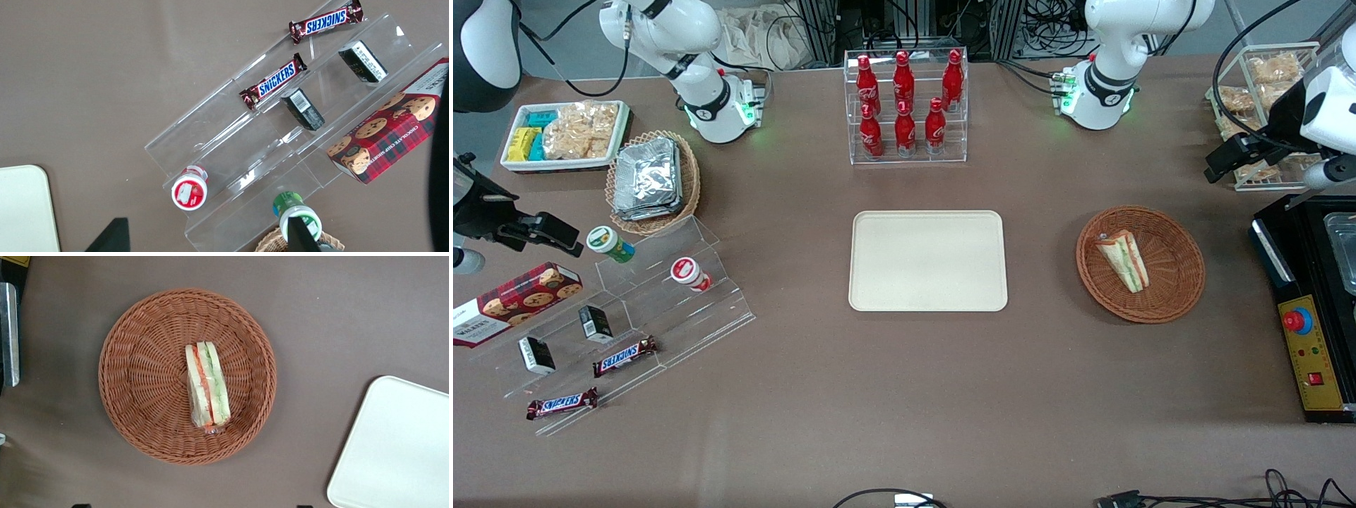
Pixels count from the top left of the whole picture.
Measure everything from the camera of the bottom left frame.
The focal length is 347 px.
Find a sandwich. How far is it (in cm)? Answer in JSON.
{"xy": [207, 385], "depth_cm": 52.8}
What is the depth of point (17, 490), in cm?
68.2
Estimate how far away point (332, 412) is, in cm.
63.0
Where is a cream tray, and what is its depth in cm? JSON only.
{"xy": [421, 458], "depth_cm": 64.0}
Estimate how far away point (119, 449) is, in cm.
65.8
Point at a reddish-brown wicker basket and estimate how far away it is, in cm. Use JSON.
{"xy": [144, 376], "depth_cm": 61.2}
